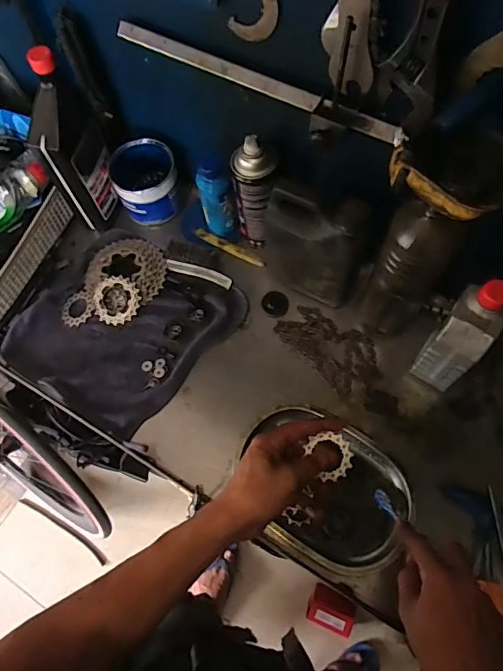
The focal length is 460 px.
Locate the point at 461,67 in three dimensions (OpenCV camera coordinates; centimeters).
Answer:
(18.7, -23.8, 40.8)

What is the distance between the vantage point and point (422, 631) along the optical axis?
422 mm

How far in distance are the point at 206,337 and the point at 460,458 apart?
14.67 inches

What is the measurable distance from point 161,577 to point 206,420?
24.5 centimetres

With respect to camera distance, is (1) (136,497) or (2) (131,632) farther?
(1) (136,497)

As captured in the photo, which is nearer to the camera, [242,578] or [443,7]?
[443,7]

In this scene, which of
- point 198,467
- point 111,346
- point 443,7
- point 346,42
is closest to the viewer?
point 443,7

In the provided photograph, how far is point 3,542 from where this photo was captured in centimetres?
136.5

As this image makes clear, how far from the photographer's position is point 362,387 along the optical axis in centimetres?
62.8

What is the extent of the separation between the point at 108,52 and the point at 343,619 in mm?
1316

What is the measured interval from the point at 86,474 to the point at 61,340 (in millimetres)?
796

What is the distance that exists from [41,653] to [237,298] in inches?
18.69

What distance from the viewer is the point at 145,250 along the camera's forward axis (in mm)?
722

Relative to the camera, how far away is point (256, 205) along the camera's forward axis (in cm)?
63.4

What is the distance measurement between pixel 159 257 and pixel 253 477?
1.320 feet

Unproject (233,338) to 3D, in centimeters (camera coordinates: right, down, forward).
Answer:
(-2.6, 0.5, 66.4)

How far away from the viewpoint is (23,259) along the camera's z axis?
2.241 ft

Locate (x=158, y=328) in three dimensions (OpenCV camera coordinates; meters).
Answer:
(-0.138, -0.010, 0.677)

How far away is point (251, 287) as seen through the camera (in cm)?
69.7

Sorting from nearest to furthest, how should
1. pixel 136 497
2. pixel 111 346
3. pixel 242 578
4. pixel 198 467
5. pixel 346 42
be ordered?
pixel 346 42 < pixel 198 467 < pixel 111 346 < pixel 242 578 < pixel 136 497

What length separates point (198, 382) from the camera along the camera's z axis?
642 mm

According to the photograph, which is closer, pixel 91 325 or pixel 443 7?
pixel 443 7

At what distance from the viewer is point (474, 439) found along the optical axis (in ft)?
1.930
